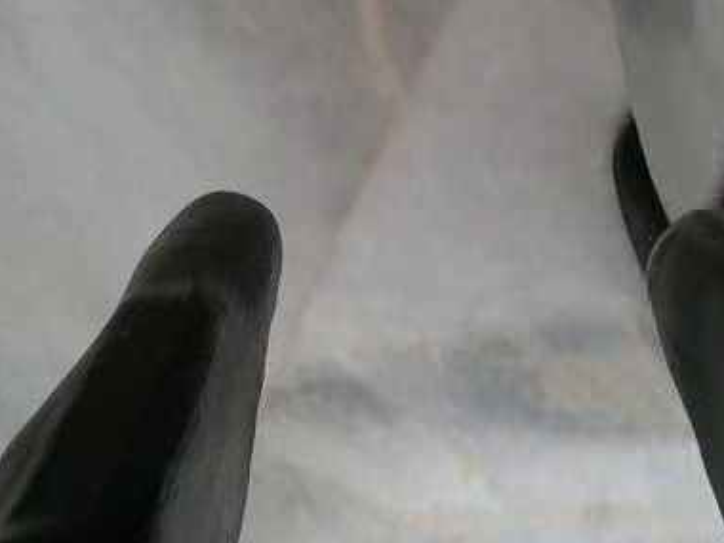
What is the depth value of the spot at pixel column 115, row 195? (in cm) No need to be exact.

Looks like 56 centimetres.

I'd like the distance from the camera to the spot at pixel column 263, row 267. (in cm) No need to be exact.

Around 9 centimetres.

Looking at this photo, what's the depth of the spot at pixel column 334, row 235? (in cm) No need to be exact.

Around 53 centimetres.

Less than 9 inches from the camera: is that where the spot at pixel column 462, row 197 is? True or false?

False

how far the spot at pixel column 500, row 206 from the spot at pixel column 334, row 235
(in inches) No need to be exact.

roughly 5 inches

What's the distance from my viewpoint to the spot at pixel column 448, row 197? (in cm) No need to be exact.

50 centimetres from the camera.

